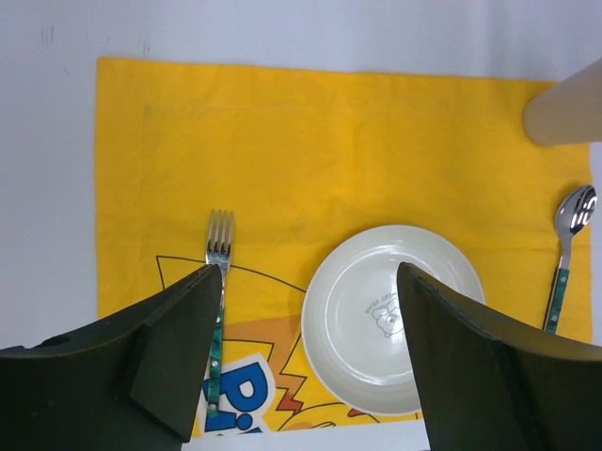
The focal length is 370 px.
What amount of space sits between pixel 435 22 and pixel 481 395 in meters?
0.432

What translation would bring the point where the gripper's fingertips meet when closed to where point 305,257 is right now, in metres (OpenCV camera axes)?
(-0.002, 0.015, 0.241)

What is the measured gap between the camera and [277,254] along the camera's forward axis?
387 mm

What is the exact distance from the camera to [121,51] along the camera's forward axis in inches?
14.40

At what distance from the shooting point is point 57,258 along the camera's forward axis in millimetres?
364

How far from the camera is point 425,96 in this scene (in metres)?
0.403

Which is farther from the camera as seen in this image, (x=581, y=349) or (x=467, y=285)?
(x=467, y=285)

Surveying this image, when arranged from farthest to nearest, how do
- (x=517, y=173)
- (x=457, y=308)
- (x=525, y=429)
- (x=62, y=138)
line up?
1. (x=517, y=173)
2. (x=62, y=138)
3. (x=457, y=308)
4. (x=525, y=429)

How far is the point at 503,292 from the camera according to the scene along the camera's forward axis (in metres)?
0.418

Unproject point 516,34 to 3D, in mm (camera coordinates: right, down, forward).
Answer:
(241, -219, 414)

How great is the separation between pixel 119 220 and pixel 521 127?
451mm

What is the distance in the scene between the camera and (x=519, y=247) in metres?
0.419

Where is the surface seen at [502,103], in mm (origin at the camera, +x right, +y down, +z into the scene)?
(224, -139, 414)

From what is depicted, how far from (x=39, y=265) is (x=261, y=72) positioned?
296 mm

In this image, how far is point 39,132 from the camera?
1.178 feet

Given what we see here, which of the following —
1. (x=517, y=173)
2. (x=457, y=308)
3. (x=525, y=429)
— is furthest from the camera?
(x=517, y=173)

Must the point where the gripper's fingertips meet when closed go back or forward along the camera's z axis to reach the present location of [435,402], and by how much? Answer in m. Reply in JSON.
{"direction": "back", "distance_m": 0.044}

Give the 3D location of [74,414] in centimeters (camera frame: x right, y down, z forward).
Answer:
(-3.9, 3.2, 6.1)

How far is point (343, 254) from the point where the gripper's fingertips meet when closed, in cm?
23.3

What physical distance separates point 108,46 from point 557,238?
53.2cm

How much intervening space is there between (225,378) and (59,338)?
0.340 metres

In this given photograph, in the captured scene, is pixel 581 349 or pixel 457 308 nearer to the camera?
pixel 581 349

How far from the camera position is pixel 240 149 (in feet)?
1.251

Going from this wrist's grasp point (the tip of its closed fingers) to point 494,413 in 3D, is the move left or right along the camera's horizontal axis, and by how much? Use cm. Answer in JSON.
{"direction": "right", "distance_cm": 3.6}

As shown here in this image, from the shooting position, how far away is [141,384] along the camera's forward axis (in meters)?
0.081

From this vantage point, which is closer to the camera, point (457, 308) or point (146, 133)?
point (457, 308)

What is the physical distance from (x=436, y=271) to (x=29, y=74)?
0.460 m
